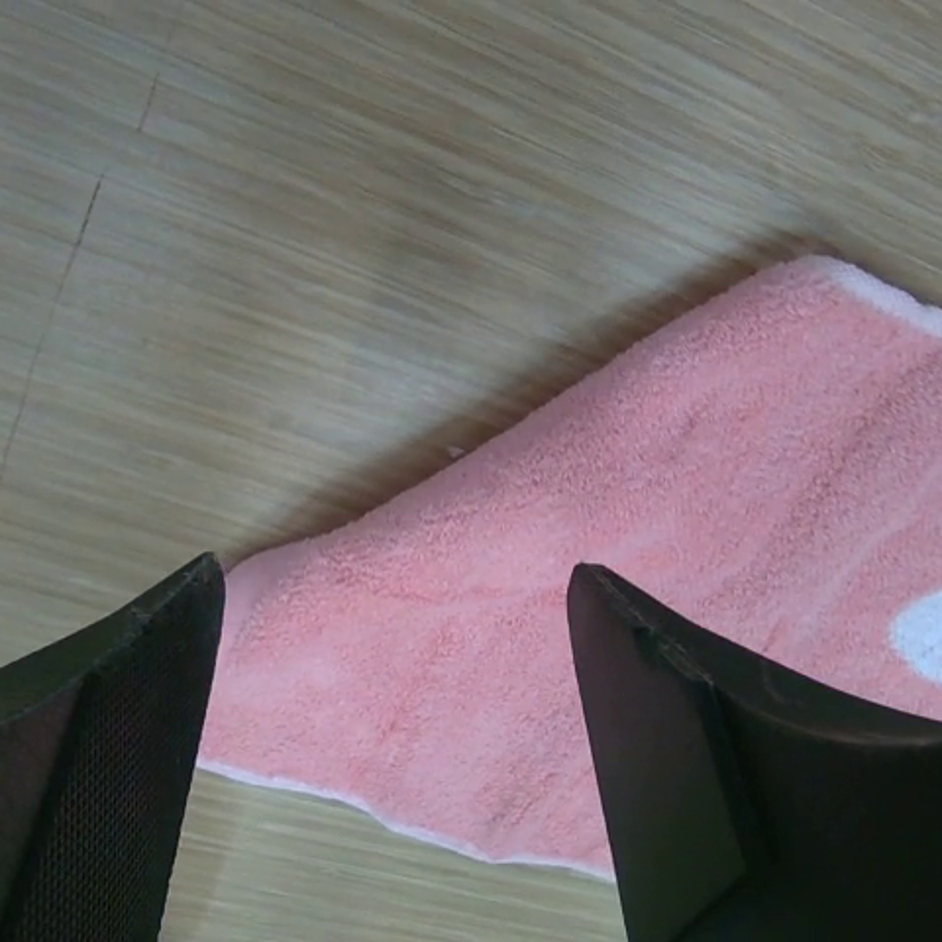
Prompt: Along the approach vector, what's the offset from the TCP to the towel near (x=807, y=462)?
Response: roughly 2.1in

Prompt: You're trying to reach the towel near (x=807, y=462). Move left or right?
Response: right

